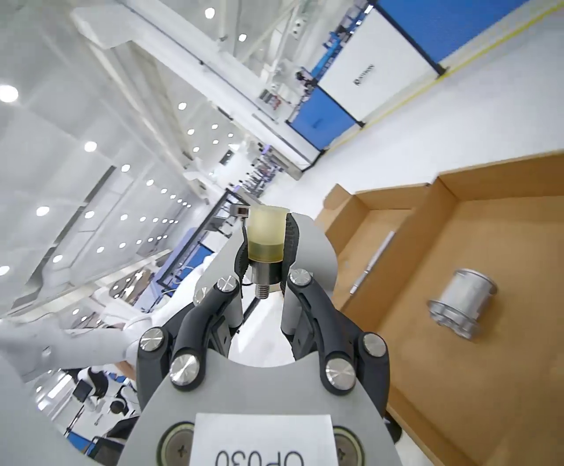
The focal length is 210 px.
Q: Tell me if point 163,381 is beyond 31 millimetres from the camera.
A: yep
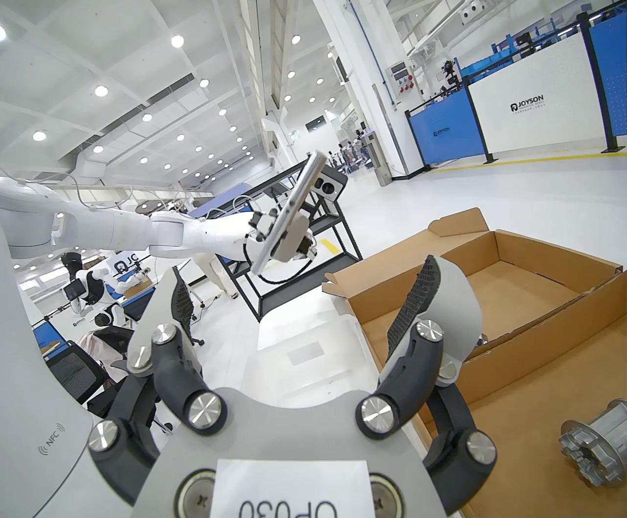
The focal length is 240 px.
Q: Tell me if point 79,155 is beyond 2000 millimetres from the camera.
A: yep
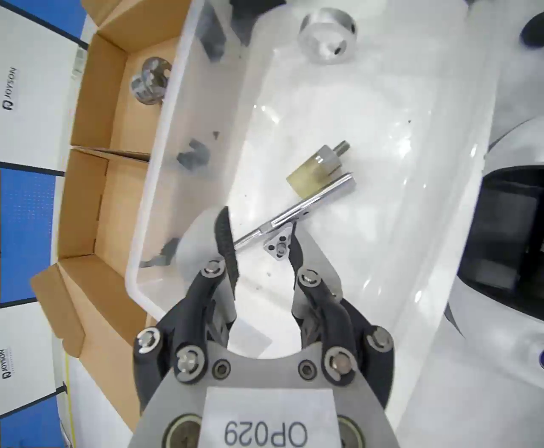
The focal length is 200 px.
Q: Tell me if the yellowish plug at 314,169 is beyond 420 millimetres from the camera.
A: nope
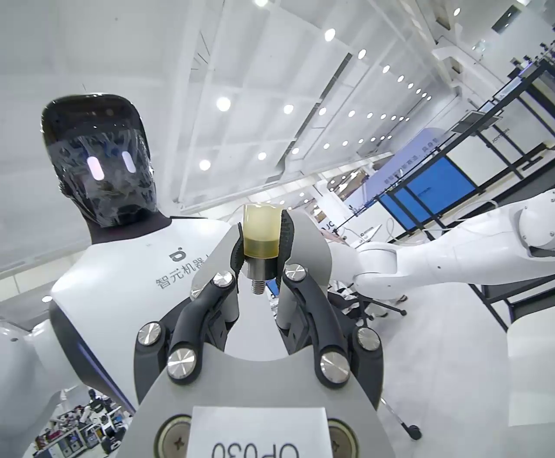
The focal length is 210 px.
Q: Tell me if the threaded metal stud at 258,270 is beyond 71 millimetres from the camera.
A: yep
